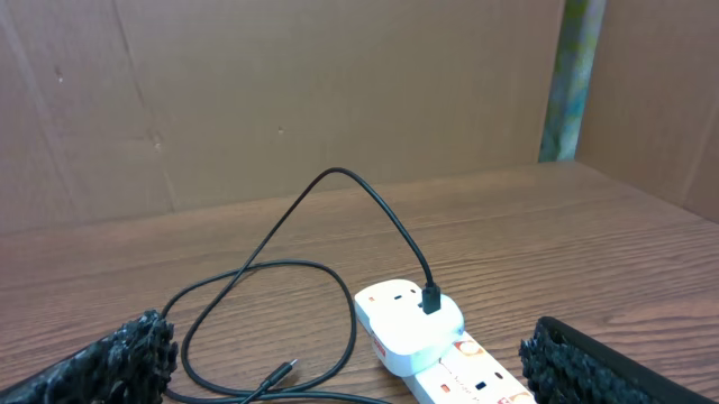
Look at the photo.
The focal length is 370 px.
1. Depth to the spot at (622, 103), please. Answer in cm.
58.0
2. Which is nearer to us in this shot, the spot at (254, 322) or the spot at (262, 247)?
spot at (254, 322)
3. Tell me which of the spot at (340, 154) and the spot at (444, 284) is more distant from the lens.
spot at (340, 154)
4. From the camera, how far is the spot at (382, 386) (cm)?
28.2
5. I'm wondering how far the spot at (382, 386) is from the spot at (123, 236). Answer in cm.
45.5
